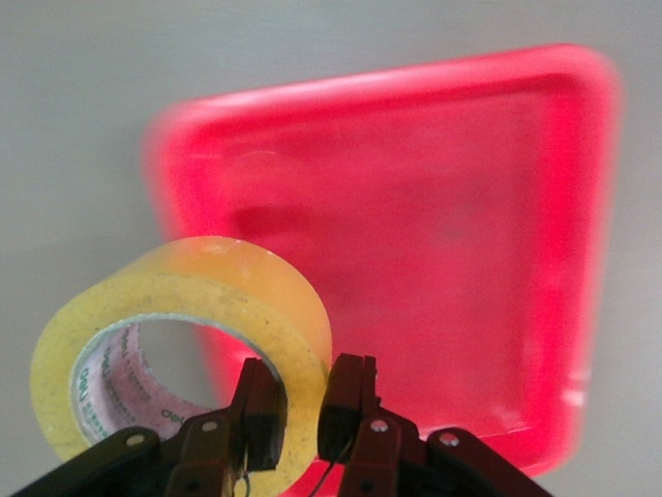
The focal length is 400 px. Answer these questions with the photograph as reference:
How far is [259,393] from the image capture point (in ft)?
0.405

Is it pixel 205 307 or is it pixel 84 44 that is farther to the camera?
pixel 84 44

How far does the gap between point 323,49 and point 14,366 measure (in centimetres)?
32.9

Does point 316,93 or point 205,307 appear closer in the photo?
point 205,307

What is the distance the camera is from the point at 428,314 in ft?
1.011

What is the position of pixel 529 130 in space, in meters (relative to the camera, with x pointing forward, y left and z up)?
(0.260, -0.128, 0.078)

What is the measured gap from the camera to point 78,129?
24.8 cm

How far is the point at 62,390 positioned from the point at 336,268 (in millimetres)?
187

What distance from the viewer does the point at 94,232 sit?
0.273 meters

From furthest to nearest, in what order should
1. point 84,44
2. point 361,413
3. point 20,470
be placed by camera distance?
point 20,470 → point 84,44 → point 361,413

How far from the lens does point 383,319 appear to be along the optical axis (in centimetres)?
30.8

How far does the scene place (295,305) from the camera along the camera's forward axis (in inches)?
5.34

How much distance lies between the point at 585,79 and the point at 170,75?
9.48 inches

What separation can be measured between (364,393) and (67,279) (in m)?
0.259

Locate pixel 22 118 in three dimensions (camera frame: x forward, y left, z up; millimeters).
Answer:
(244, 192, 81)

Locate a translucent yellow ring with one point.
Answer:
[181,353]

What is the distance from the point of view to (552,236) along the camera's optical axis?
0.282 meters

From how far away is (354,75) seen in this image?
0.242 m
